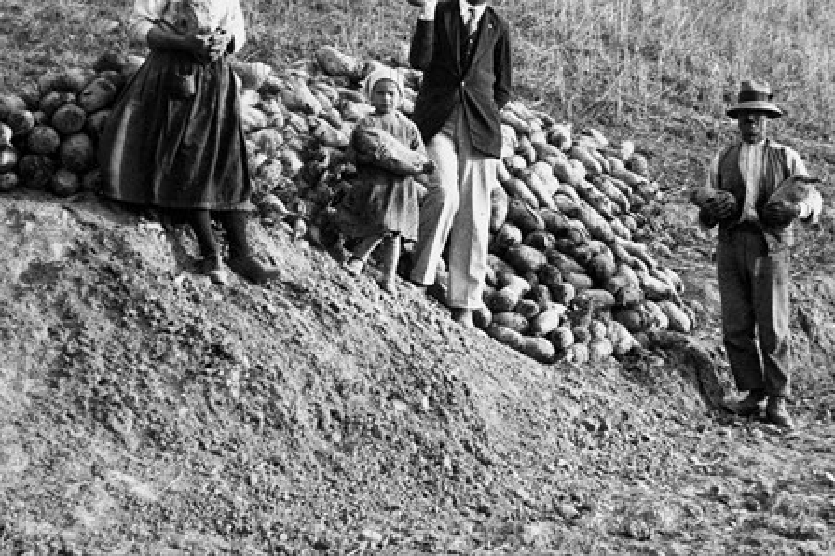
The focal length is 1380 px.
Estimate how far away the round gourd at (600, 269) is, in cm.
702.0
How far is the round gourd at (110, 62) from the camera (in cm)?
563.9
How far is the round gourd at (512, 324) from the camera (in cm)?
631.2
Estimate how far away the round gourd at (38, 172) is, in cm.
533.6
